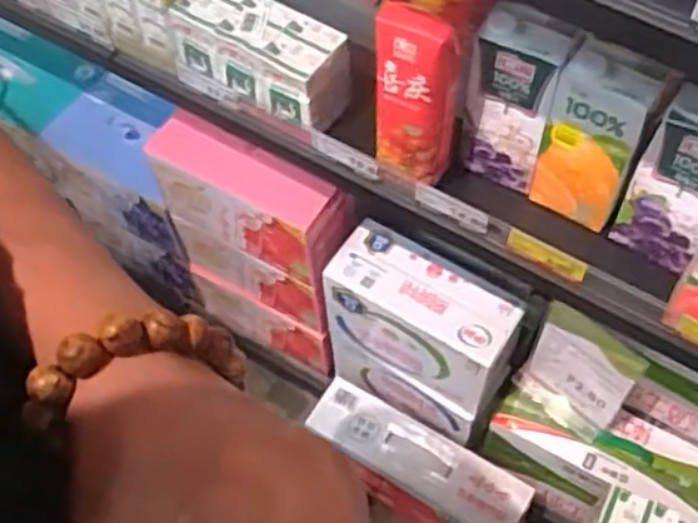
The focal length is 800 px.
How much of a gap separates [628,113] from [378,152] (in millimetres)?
270

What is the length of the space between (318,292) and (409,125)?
1.220 feet

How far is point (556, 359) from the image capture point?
1.08 metres

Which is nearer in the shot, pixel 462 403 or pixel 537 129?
pixel 537 129

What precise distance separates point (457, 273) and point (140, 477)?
0.87 m

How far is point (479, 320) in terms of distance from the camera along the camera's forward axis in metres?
1.05

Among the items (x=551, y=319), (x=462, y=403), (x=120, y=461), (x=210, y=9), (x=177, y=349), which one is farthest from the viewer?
(x=462, y=403)

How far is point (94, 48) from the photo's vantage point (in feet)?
3.48

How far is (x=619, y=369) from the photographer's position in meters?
0.98

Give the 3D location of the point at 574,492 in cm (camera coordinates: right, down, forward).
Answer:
(34.1, 34.9, 115.6)

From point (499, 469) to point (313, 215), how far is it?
1.555ft

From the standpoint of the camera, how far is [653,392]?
3.542 ft

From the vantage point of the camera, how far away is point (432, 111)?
0.81 m

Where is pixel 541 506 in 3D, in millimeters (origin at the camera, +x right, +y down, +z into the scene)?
(305, 388, 1217)

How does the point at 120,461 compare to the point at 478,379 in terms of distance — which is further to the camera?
the point at 478,379

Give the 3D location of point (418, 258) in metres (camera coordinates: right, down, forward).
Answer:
(0.099, -0.002, 1.106)

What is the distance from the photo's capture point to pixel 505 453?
1173 millimetres

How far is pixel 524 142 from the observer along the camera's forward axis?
84.6 cm

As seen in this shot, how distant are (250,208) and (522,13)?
44.9 cm

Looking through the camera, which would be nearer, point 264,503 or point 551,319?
point 264,503

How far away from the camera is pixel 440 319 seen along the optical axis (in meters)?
1.06

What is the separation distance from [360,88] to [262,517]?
87.1 cm

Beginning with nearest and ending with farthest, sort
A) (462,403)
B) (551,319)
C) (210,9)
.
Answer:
(210,9) < (551,319) < (462,403)
